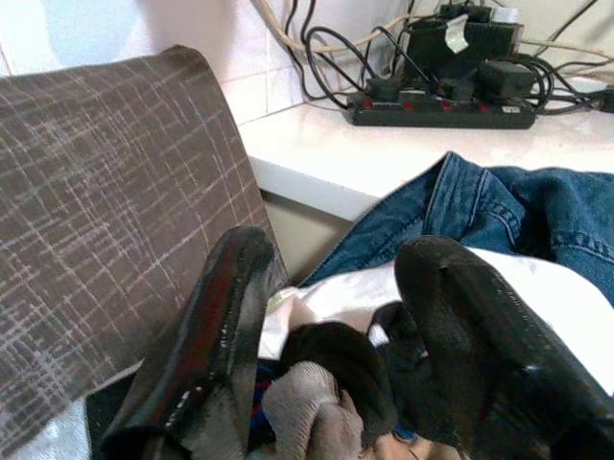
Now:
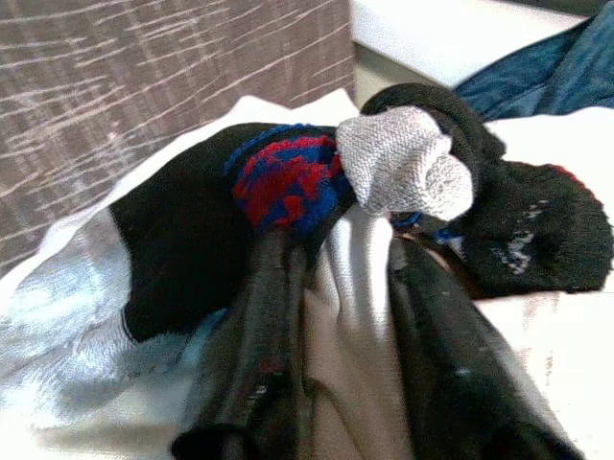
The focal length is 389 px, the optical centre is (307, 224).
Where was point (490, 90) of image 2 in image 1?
[382, 227]
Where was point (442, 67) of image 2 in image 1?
[341, 206]
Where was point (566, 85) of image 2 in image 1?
[439, 219]
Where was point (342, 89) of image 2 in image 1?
hidden
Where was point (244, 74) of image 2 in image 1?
[163, 253]
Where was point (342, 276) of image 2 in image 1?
out of view
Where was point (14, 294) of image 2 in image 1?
out of view
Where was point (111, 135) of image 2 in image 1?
[36, 351]
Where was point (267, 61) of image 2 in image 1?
[183, 236]
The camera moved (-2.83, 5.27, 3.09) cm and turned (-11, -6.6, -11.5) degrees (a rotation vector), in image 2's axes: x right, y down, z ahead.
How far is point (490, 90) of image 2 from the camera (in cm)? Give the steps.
Same point in image 1: (382, 227)
Lens distortion: small
Without the rotation = (382, 227) rotated by (11, 6.6, 11.5) degrees = (436, 171)
Disparity in y = 171 − 90 = 81 px
Pixels from centre = 171 − 224 = -53 px
Depth = (focal length × move down − pixels from centre × move ahead) / disparity = (389 × 5.27 − (-53) × 3.09) / 81 = (2050.03 − (-163.77)) / 81 = 2213.8 / 81 = 27.3 cm
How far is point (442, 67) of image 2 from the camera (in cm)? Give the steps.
Same point in image 1: (341, 206)
Lens distortion: small
Without the rotation = (341, 206) rotated by (11, 6.6, 11.5) degrees = (399, 141)
Disparity in y = 141 − 67 = 74 px
Pixels from centre = 141 − 224 = -83 px
Depth = (focal length × move down − pixels from centre × move ahead) / disparity = (389 × 5.27 − (-83) × 3.09) / 74 = (2050.03 − (-256.47)) / 74 = 2306.5 / 74 = 31.2 cm
